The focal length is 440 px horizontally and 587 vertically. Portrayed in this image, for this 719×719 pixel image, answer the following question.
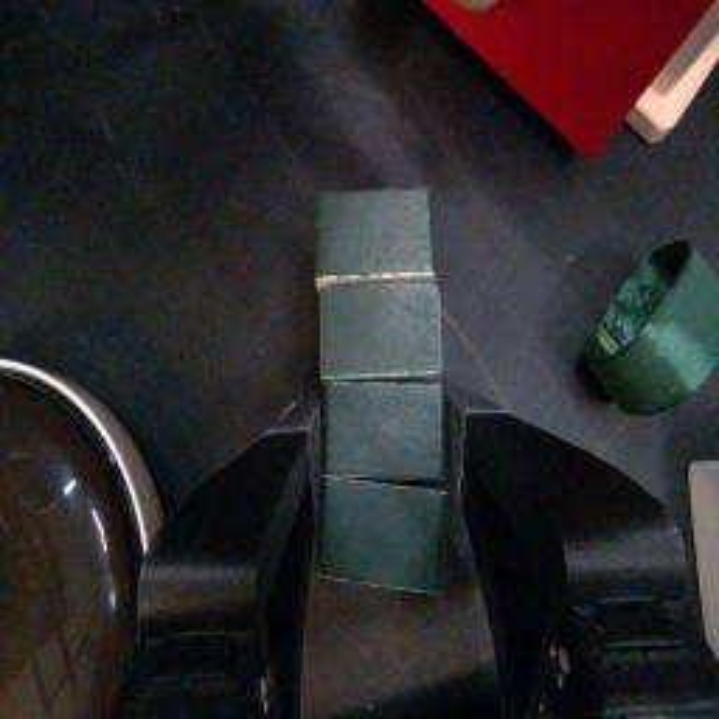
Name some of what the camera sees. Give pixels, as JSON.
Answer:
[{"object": "green sushi roll", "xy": [652, 318]}]

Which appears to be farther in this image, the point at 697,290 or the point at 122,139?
the point at 122,139

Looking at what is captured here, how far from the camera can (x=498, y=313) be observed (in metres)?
0.169

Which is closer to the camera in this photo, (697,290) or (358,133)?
(697,290)

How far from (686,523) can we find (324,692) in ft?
0.450

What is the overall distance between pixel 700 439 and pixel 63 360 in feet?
0.798

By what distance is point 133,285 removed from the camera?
17.6cm

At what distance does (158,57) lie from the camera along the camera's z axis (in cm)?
19.0

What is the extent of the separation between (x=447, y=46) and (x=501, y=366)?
0.343 feet

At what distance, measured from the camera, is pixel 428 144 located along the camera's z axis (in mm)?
179

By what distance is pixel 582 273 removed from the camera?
0.170 metres

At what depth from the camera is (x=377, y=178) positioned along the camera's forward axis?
0.582ft

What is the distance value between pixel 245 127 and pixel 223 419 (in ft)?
0.299

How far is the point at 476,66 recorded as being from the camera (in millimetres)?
184

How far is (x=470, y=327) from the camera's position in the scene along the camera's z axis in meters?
0.168

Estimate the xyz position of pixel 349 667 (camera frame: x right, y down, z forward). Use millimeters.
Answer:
(-4, 82, 156)

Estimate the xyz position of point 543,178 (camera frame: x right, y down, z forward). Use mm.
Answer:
(73, -54, 176)
